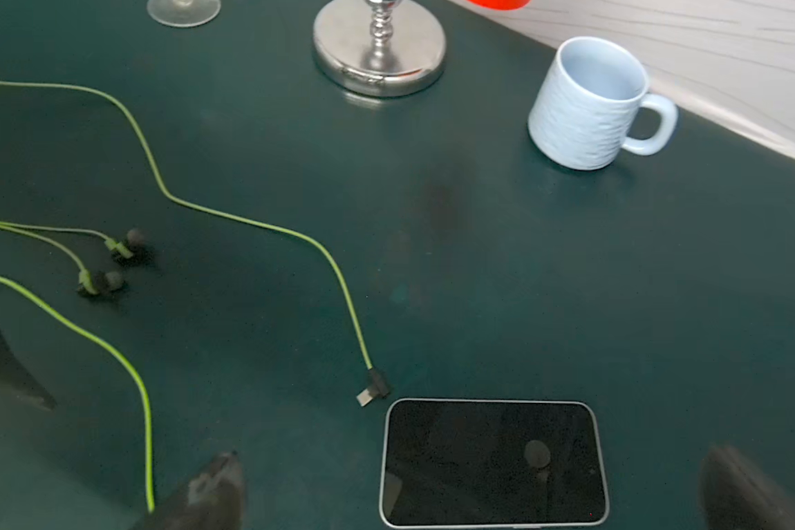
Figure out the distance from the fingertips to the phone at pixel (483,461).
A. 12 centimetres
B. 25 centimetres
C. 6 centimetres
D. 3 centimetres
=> B.
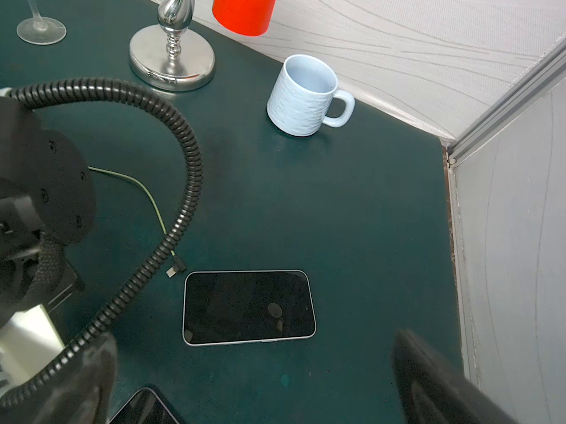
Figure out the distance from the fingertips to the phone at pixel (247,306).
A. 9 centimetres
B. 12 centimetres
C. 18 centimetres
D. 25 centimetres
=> D.
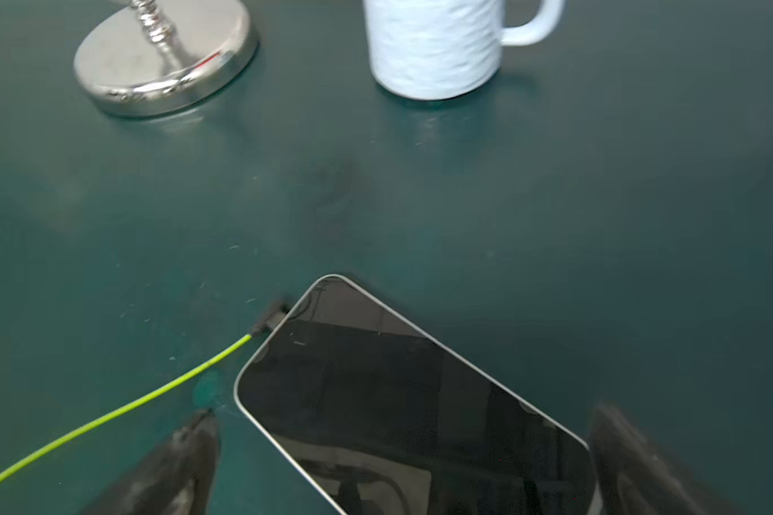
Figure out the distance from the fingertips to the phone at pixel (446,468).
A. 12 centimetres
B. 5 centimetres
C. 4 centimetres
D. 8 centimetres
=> D.
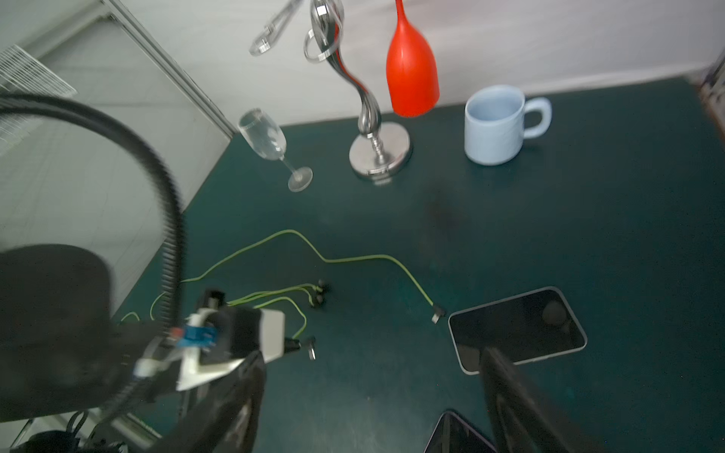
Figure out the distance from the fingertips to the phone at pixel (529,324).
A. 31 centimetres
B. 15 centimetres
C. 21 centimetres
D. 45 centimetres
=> A.
